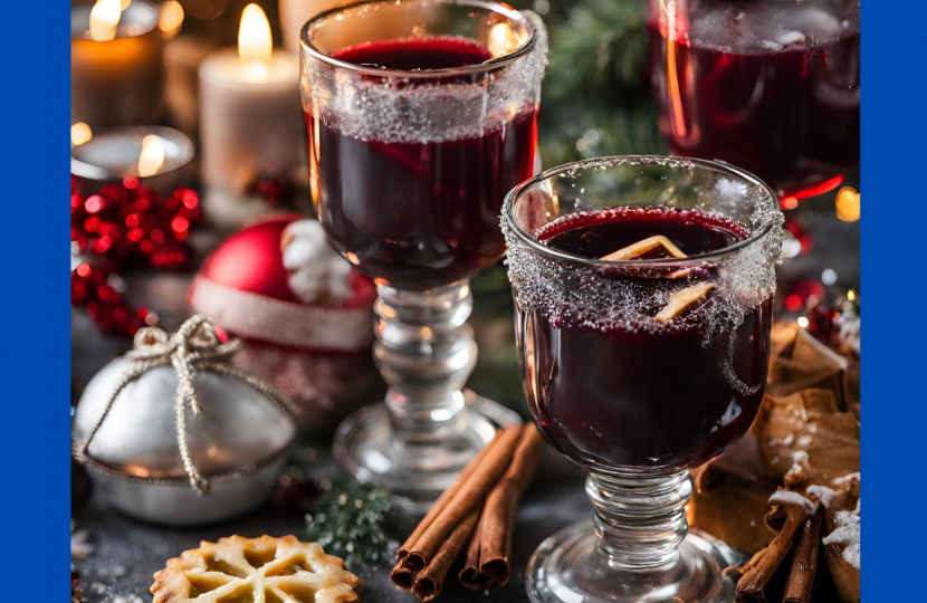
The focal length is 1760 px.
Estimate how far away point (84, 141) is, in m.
0.75
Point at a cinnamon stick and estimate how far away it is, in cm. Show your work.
Pixel: (500, 518)
Edge pixels: (475, 589), (535, 427)
Size in pixels = sqrt((535 - 475)^2 + (589 - 427)^2) = 173 px
Actual size ≈ 5.4 cm
Distance = focal length * actual size / size in pixels = 1760 * 5.4 / 173 = 54.9 cm
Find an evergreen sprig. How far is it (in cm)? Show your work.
Pixel: (351, 522)
Edge pixels: (323, 482), (380, 560)
Size in pixels = sqrt((380 - 323)^2 + (560 - 482)^2) = 97 px
Actual size ≈ 3.1 cm
Distance = focal length * actual size / size in pixels = 1760 * 3.1 / 97 = 56.2 cm
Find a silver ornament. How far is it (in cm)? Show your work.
Pixel: (154, 449)
Edge pixels: (74, 424), (284, 460)
Size in pixels = sqrt((284 - 74)^2 + (460 - 424)^2) = 213 px
Actual size ≈ 6.8 cm
Distance = focal length * actual size / size in pixels = 1760 * 6.8 / 213 = 56.2 cm
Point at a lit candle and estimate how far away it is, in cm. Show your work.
Pixel: (131, 158)
Edge pixels: (70, 155), (192, 160)
Size in pixels = sqrt((192 - 70)^2 + (160 - 155)^2) = 122 px
Actual size ≈ 5.1 cm
Distance = focal length * actual size / size in pixels = 1760 * 5.1 / 122 = 73.6 cm
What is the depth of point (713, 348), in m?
0.49
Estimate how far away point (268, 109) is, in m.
0.73
